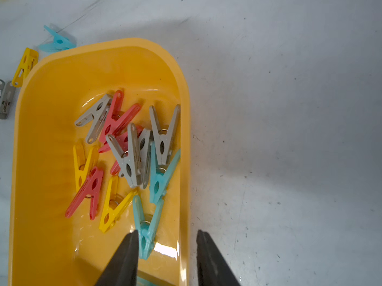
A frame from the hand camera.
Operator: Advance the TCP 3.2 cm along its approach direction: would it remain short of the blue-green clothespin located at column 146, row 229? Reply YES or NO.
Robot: YES.
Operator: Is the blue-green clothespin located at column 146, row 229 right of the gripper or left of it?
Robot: Left.
